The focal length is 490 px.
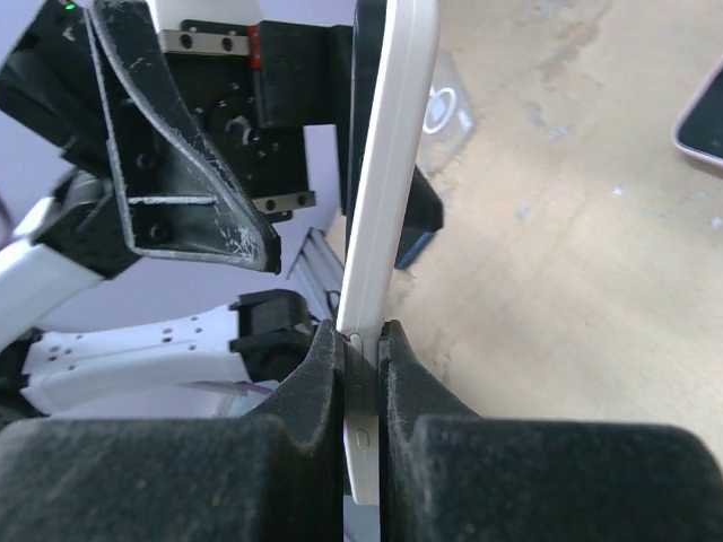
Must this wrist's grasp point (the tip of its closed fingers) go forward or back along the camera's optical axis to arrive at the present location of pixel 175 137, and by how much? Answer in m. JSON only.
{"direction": "forward", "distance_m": 0.031}

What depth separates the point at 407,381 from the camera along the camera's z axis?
9.5cm

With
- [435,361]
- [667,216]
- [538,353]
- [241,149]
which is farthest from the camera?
[435,361]

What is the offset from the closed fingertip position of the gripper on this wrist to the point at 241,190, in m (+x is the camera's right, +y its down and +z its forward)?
(-0.043, -0.046, 0.025)

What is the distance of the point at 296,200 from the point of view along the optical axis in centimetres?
27.1

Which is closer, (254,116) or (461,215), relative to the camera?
(254,116)

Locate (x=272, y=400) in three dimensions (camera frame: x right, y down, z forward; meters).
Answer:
(-0.016, 0.023, 0.087)

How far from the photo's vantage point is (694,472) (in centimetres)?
3.2

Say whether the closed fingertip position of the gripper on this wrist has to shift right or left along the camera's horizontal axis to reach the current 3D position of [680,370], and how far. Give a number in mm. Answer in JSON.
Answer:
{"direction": "right", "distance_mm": 182}

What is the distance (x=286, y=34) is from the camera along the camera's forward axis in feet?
0.810

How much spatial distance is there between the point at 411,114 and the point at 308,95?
17.8 cm

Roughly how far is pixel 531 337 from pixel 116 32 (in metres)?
0.321

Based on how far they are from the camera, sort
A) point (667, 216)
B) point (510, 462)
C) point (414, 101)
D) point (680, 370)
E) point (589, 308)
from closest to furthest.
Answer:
point (510, 462) < point (414, 101) < point (680, 370) < point (667, 216) < point (589, 308)

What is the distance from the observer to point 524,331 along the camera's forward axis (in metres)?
0.377

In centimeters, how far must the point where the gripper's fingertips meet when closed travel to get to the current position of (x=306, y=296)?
58.7

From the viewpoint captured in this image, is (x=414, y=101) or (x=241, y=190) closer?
(x=414, y=101)

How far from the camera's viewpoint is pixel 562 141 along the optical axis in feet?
1.288

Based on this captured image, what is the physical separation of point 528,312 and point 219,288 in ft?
1.773

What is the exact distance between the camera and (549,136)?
0.405 m

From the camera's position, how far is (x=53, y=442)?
0.034m

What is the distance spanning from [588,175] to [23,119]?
0.368 metres

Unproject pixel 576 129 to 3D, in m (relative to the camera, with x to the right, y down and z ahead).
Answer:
(0.169, -0.111, 0.383)

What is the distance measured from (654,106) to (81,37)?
1.150 feet

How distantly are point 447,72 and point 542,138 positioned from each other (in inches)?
7.78

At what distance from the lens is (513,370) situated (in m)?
0.376

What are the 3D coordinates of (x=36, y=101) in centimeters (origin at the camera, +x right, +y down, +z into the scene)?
(-17.5, -9.1, 26.5)
